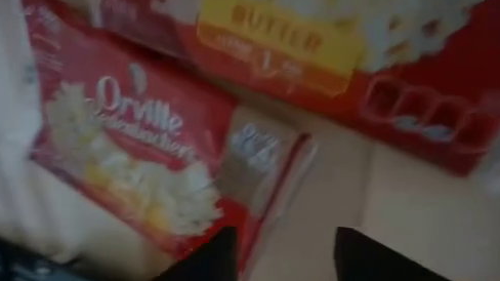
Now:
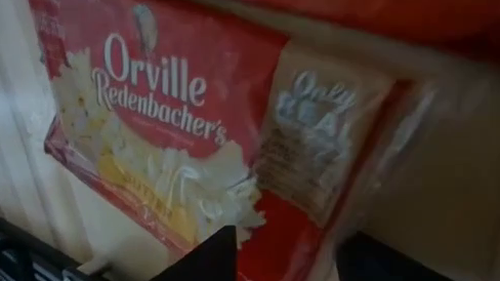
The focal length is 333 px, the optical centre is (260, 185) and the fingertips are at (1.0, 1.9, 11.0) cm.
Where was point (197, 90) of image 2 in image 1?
[175, 124]
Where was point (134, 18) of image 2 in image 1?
[128, 71]
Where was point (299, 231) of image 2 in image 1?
[245, 221]
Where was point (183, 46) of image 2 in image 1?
[166, 95]
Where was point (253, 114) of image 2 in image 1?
[215, 144]
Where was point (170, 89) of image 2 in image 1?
[153, 121]
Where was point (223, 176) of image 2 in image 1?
[192, 184]
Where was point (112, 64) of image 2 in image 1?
[104, 97]
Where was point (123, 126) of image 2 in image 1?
[110, 143]
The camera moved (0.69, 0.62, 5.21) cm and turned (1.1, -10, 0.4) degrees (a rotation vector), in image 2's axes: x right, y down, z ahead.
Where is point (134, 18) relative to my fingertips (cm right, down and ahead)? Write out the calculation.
Same point in image 1: (128, 71)
Lens distortion: small
Corrected for the turn = (128, 71) rotated by (-1.1, 10, -0.4) degrees = (191, 84)
Disparity in y = 84 - 18 = 66 px
Pixels from centre = 84 - 185 = -101 px
Depth = (focal length * move down - pixels from centre * move ahead) / disparity = (333 * 0.62 - (-101) * 5.21) / 66 = (206.46 - (-526.21)) / 66 = 732.67 / 66 = 11.1 cm
Right of the camera = (x - centre x) * depth / focal length = (134 - 260) * 11.1 / 333 = -4.2 cm
Down from the camera = (y - centre y) * depth / focal length = (18 - 185) * 11.1 / 333 = -5.6 cm
From the fingertips = (right, down, depth) - fingertips = (-4.2, -5.6, 11.1) - (1.0, 1.9, 11.0) = (-5.2, -7.5, 0.1) cm
Is that point where the fingertips would close? no
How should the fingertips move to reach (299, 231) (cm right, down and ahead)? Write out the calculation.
Same point in image 1: (245, 221)
Lens distortion: small
Corrected for the turn = (245, 221) rotated by (-1.1, 10, -0.4) degrees = (304, 228)
Disparity in x = 304 - 299 = 5 px, too small to triangulate
Depth by eye: about 9.8 cm
Right of the camera = (x - centre x) * depth / focal length = (299 - 260) * 9.8 / 333 = 1.1 cm
Down from the camera = (y - centre y) * depth / focal length = (231 - 185) * 9.8 / 333 = 1.4 cm
From the fingertips = (right, down, depth) - fingertips = (1.1, 1.4, 9.8) - (1.0, 1.9, 11.0) = (0.1, -0.5, -1.2) cm
Is that point where the fingertips would close? yes
